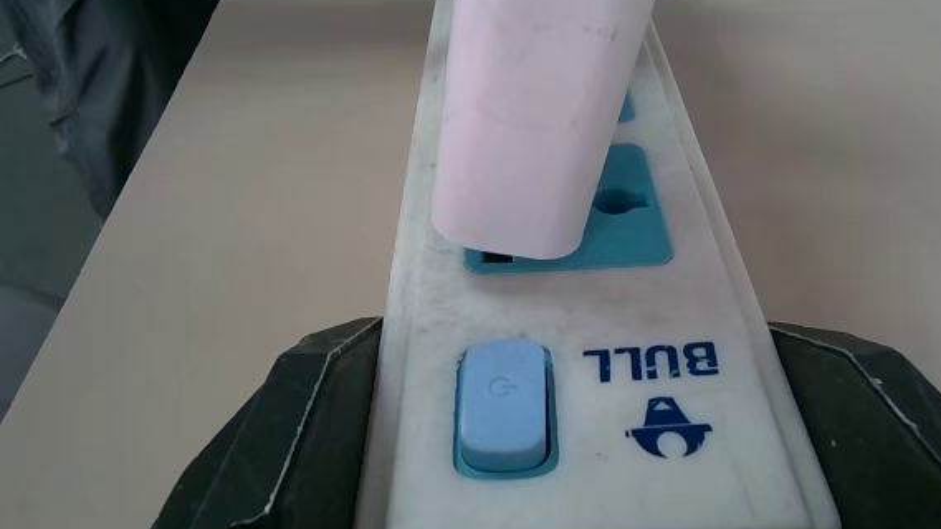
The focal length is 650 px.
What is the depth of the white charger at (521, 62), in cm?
7.7
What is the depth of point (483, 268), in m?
0.100
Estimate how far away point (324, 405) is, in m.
0.072
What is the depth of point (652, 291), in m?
0.096
